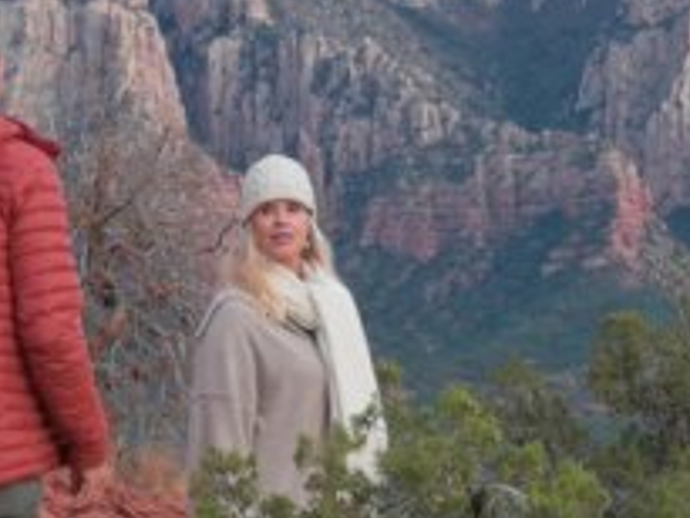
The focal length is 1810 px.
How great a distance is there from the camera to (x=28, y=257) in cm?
387

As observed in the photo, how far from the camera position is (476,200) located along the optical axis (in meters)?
79.3

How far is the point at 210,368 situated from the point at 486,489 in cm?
79

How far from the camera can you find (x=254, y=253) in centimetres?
473

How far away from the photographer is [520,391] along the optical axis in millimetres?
15760

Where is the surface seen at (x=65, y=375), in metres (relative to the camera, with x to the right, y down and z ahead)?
(-0.59, 0.25, 3.88)

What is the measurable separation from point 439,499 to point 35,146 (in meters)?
1.44

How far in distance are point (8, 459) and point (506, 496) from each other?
141 cm

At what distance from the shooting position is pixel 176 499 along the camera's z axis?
1013 cm

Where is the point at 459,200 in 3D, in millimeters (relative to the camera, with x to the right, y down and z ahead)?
(5042, -2579, 79387)

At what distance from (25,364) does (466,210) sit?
7540cm

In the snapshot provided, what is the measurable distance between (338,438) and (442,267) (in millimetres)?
73418

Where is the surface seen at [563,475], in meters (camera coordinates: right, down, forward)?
(0.56, 0.55, 4.60)

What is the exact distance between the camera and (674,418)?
48.2 ft

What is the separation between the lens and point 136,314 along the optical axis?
1217cm

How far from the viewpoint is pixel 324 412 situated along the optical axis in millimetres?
4749

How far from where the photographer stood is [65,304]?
3.87 meters
